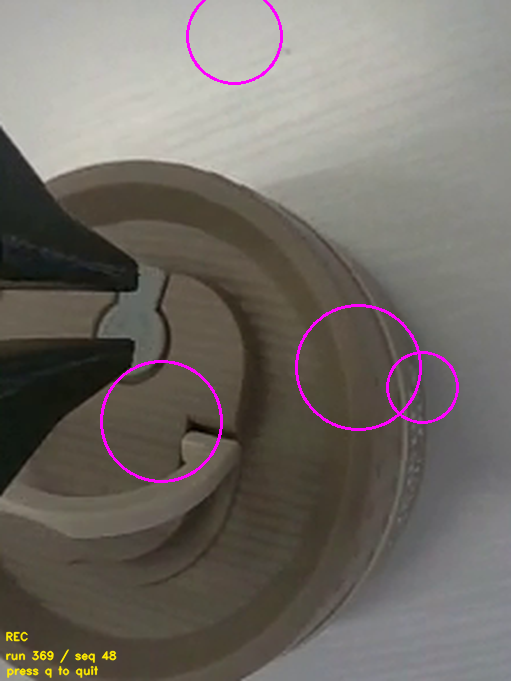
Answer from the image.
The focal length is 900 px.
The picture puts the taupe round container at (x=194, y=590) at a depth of 189 mm.
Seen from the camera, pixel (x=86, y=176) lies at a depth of 198 mm.
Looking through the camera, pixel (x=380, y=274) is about 238 mm away.
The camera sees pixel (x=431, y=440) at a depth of 231 mm.
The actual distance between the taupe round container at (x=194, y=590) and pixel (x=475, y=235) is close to 112 mm.
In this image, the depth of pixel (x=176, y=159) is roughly 260 mm.
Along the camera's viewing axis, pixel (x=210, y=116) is 257 mm out.
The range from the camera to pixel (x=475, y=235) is 229 mm.
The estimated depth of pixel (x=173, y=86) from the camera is 261 mm.
